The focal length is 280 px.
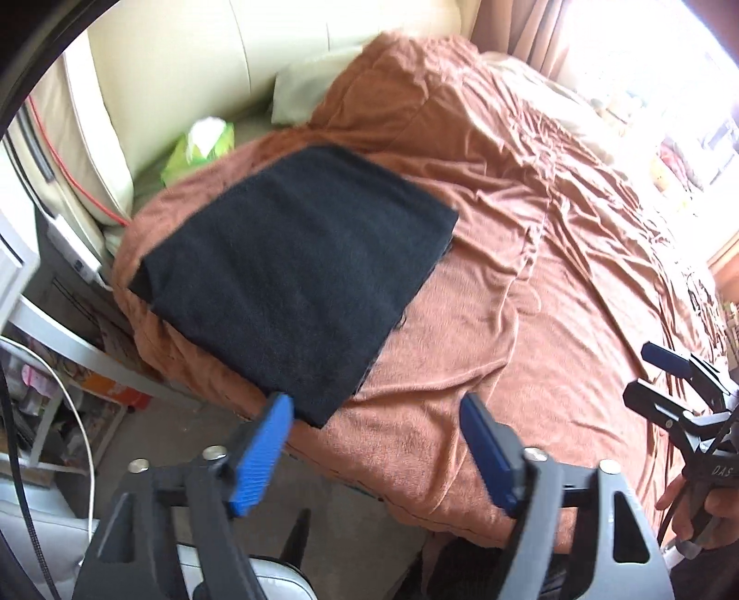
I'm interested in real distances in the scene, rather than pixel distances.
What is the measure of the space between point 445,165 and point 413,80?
15.9 cm

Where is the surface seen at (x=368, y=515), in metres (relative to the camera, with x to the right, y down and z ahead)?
(-0.006, 0.486, 0.586)

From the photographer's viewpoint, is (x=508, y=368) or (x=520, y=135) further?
(x=520, y=135)

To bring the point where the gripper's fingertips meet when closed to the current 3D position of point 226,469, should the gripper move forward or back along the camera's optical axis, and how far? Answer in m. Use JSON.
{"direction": "back", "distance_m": 0.060}

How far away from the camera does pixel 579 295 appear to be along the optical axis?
1.153 ft

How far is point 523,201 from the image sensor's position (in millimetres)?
430

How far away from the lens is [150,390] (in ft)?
1.27

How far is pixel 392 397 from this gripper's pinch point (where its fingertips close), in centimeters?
11.2

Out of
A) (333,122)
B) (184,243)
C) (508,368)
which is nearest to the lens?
(184,243)

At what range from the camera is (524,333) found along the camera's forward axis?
0.989 feet

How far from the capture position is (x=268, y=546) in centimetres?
52.2

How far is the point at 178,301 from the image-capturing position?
0.20 metres

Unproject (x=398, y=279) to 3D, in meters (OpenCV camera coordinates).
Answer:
(0.026, -0.037, 0.260)

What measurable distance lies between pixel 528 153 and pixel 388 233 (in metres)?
0.47

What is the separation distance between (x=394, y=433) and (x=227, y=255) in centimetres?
21.6

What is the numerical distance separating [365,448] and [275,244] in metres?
0.20

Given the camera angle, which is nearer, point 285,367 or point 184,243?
point 285,367

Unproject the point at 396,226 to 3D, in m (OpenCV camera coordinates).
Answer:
(0.027, -0.098, 0.289)

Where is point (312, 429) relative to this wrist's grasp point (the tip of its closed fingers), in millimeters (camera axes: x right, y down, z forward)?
(-46, 53, 81)

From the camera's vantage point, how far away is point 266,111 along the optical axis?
45.2cm

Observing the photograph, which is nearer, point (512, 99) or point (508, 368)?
point (508, 368)

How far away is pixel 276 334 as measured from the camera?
0.21 metres

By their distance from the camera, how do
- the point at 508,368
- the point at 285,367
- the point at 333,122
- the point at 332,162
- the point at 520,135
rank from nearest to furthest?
the point at 285,367 < the point at 508,368 < the point at 332,162 < the point at 333,122 < the point at 520,135

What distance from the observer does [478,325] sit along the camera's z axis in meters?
0.29

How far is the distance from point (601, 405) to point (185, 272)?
0.50 m

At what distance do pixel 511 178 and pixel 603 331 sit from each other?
0.32 m

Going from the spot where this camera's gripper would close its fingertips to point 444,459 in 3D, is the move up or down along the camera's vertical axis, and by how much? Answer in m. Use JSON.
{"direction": "down", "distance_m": 0.085}
